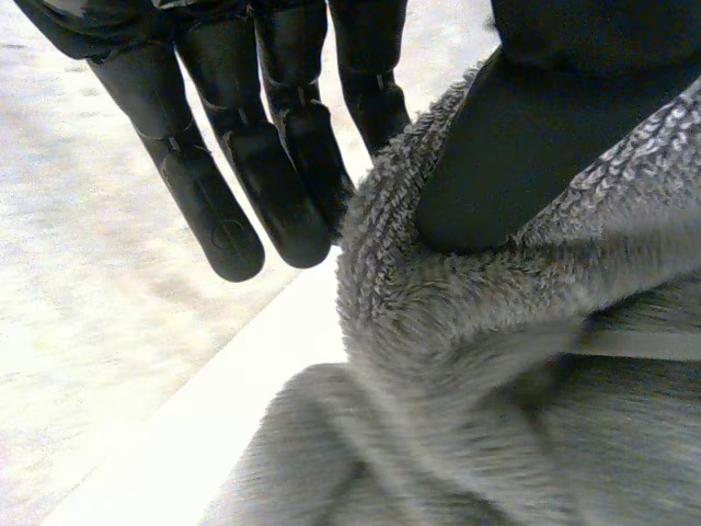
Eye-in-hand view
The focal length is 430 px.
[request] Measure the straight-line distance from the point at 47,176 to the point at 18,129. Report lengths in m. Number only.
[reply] 0.057
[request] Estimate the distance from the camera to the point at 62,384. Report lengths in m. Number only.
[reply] 0.476
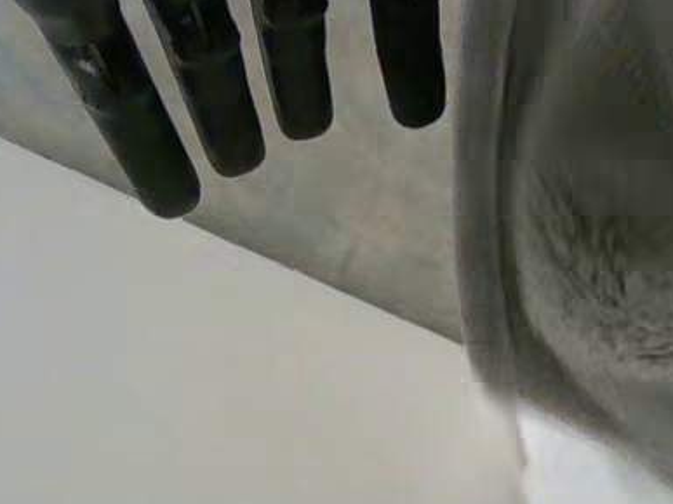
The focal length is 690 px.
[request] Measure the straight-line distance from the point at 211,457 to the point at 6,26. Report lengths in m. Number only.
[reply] 0.350
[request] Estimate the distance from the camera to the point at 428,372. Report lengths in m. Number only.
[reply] 0.454
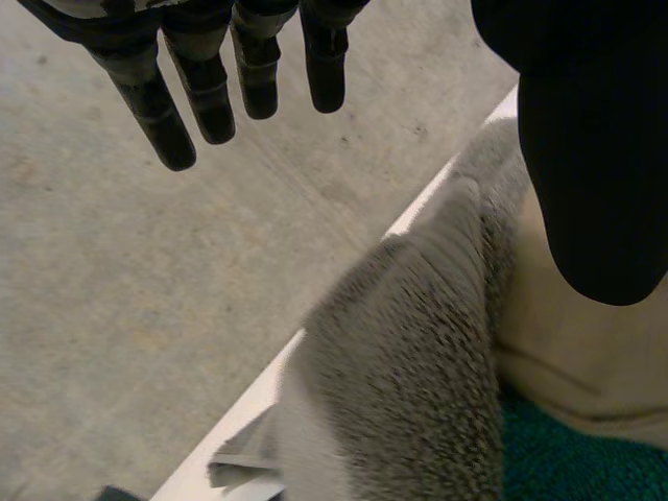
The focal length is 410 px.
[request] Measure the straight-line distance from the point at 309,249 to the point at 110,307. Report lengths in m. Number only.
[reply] 0.285
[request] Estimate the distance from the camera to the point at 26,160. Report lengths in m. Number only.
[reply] 0.506
